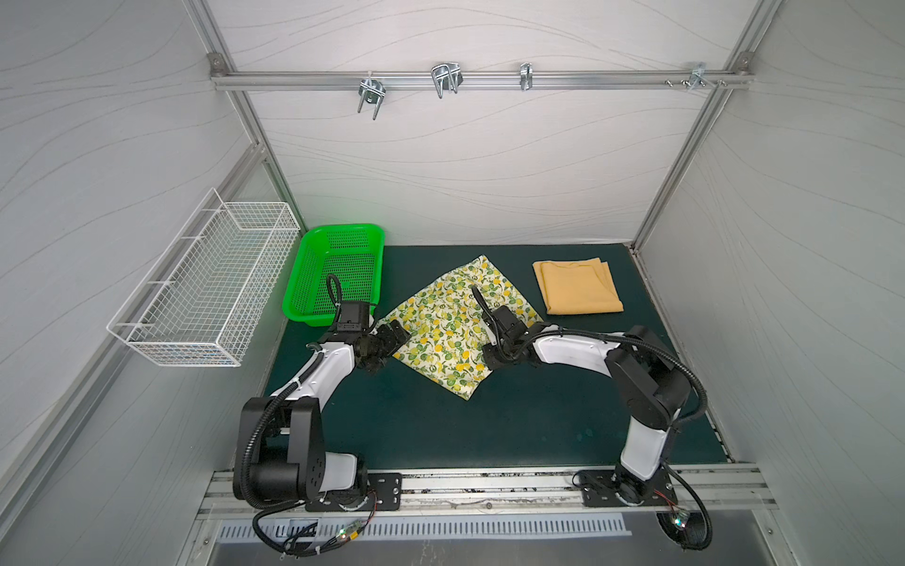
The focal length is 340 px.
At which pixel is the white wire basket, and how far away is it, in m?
(198, 303), 0.690 m
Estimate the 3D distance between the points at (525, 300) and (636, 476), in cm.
54.4
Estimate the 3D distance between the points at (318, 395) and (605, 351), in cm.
43.6
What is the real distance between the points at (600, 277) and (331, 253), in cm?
91.9
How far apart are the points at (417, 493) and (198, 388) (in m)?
0.522
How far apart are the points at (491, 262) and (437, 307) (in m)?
0.262
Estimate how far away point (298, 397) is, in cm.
46.3
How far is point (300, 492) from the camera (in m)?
0.420
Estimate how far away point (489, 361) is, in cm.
84.7
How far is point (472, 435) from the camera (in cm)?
84.4
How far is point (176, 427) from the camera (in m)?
0.677
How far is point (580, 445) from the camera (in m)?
0.826
